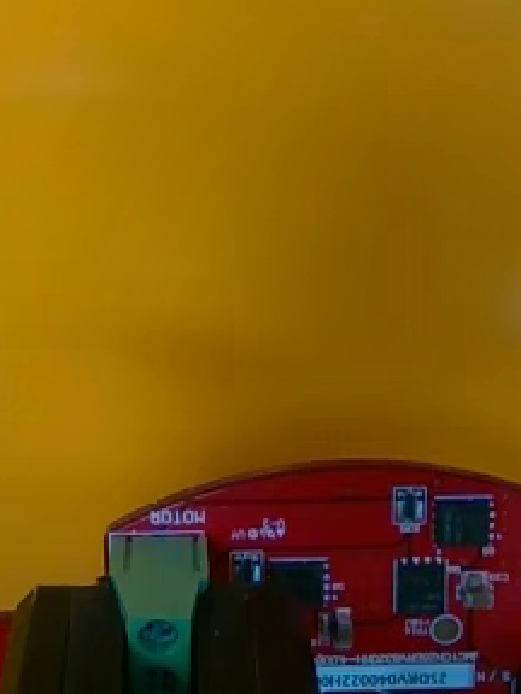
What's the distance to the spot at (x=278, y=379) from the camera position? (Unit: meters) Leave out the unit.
0.138
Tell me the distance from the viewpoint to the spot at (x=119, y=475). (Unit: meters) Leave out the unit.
0.144
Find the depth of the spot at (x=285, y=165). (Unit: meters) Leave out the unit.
0.122
